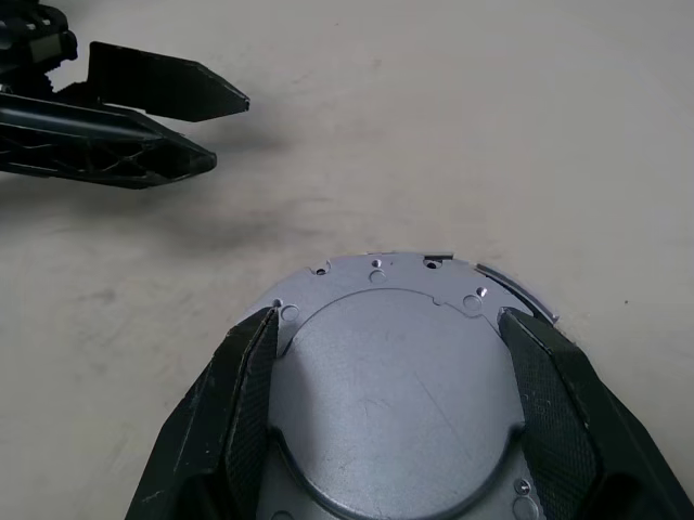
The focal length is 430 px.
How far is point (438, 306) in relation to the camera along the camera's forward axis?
0.109 meters

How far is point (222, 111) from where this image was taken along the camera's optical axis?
17.7cm

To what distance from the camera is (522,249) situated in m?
0.148

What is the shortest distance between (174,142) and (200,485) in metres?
0.096

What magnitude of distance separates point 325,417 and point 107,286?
10.4 centimetres

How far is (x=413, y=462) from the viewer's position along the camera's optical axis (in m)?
0.084

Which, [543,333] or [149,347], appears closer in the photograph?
[543,333]

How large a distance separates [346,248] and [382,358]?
65mm

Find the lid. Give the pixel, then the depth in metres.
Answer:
[397, 378], 0.096 metres

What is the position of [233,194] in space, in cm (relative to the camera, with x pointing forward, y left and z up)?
(18.3, 4.7, 2.7)

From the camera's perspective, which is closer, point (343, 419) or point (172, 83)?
point (343, 419)

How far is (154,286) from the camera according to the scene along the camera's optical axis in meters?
0.150

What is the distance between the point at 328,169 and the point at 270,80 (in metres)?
0.092

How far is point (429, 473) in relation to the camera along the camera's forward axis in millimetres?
82

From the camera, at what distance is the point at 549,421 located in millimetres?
76

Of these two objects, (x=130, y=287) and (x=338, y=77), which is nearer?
(x=130, y=287)

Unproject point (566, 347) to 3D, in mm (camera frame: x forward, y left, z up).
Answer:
(82, -43, -17)

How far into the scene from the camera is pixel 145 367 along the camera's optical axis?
129 millimetres
